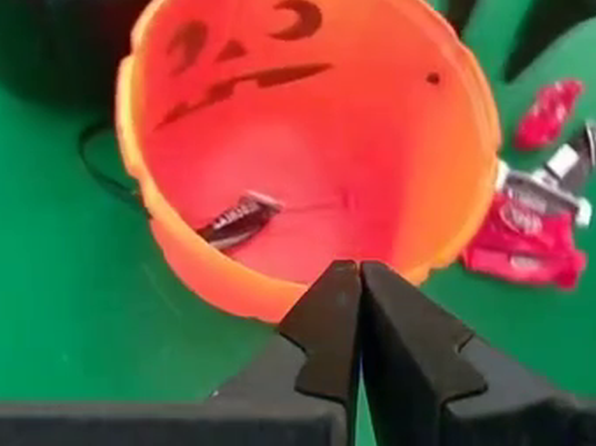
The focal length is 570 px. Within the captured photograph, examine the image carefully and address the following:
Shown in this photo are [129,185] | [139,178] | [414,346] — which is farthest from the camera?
[129,185]

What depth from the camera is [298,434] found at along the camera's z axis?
0.036 meters

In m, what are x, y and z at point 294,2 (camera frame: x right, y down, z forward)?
(-0.002, -0.119, 0.301)

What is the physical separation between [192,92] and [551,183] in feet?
0.901

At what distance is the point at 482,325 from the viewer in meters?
0.378

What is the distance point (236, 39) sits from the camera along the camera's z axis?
0.314m

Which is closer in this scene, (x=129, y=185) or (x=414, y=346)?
(x=414, y=346)

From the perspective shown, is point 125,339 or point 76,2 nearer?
point 76,2

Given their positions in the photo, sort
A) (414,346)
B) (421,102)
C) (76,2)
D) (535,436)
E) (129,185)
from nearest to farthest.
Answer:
1. (535,436)
2. (414,346)
3. (76,2)
4. (421,102)
5. (129,185)

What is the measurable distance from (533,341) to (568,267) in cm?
5.6

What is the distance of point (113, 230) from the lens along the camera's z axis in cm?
34.7

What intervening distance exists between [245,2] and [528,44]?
0.188 meters

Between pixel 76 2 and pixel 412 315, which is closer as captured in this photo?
pixel 412 315

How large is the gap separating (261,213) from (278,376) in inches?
11.42

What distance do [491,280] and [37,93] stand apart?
1.023ft

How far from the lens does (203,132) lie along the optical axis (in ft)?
1.173

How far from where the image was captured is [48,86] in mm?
315

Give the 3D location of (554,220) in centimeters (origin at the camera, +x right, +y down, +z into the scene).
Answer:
(18.3, -0.2, 40.2)

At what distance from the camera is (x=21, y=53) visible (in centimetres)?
28.2

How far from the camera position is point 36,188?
0.345 m

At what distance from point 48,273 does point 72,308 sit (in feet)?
0.083

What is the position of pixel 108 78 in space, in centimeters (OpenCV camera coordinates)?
(-10.5, -8.1, 31.5)

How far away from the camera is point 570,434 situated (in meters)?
0.036
